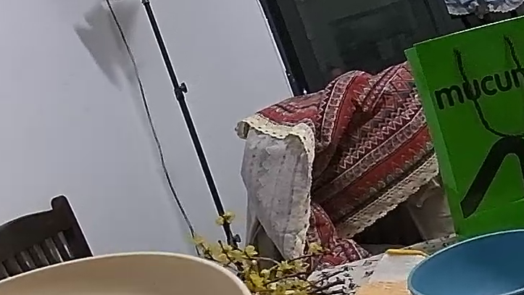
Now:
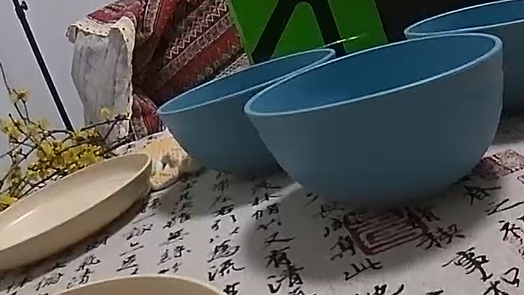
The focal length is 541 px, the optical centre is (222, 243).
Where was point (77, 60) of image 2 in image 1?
[250, 160]
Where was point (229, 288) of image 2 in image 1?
out of view
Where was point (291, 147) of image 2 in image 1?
out of view
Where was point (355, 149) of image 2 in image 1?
out of view
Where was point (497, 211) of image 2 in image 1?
out of view
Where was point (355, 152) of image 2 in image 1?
out of view
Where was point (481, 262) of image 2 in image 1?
out of view
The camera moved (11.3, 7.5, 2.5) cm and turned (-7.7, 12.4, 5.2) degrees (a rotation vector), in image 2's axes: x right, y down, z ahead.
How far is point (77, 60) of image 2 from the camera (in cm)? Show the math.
In image 1: (250, 160)
Lens distortion: too large to triangulate
Depth ~ 123.4 cm
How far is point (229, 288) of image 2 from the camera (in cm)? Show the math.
In image 1: out of view, so can't triangulate
Depth ~ 27.9 cm
